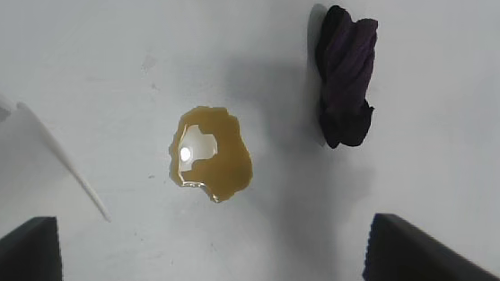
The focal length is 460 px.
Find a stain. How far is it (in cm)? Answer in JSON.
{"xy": [207, 150], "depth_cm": 34.9}
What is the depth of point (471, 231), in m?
0.621
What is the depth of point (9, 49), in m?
0.262
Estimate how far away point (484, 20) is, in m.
0.631
